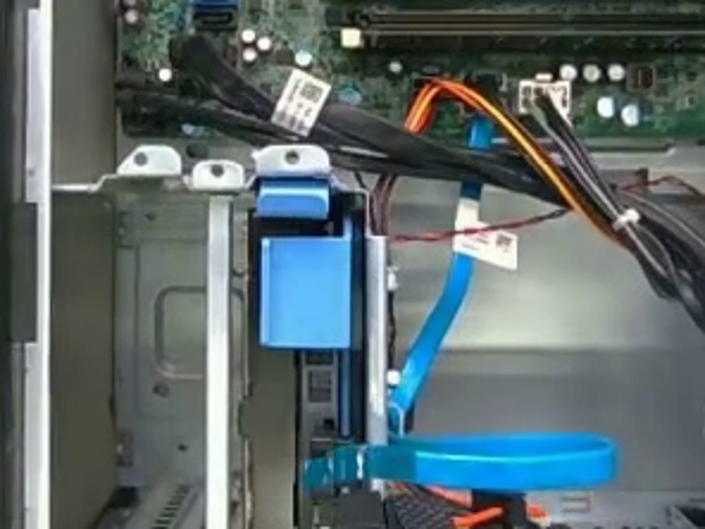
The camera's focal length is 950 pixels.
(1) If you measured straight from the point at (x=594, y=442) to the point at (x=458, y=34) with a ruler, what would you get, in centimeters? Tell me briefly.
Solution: The point at (x=594, y=442) and the point at (x=458, y=34) are 15.8 cm apart.
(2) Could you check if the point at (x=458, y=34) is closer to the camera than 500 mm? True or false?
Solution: True.
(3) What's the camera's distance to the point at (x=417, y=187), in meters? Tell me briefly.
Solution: In camera coordinates, the point at (x=417, y=187) has a depth of 0.378 m.
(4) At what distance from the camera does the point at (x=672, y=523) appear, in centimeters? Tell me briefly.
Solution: The z-distance from the camera to the point at (x=672, y=523) is 37.9 cm.
